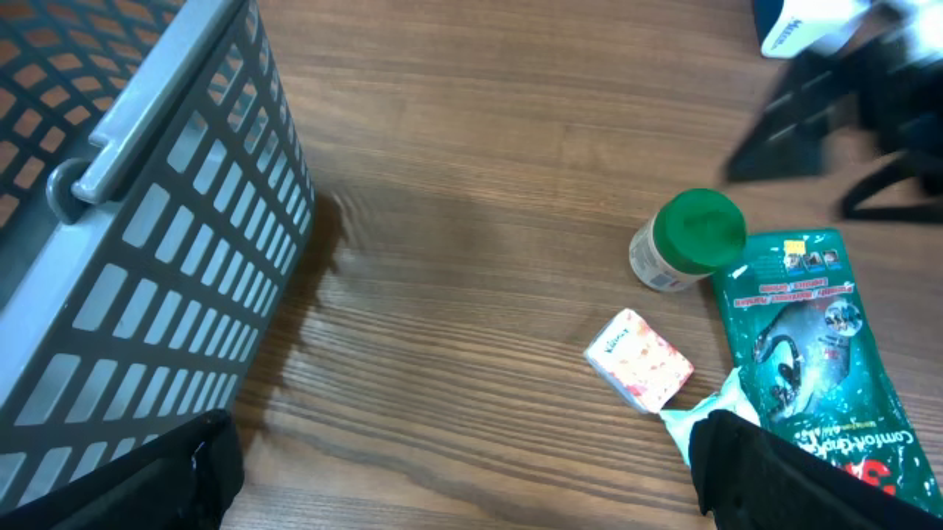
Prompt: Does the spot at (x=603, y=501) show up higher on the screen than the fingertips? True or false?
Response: False.

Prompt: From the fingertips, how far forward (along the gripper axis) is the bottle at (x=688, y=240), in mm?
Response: About 268 mm.

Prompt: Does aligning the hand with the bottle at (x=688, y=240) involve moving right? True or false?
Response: True.

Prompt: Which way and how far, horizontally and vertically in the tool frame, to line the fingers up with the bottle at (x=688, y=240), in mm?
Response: Right by 166 mm, then down by 72 mm.

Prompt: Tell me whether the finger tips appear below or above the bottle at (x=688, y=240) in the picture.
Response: Below.

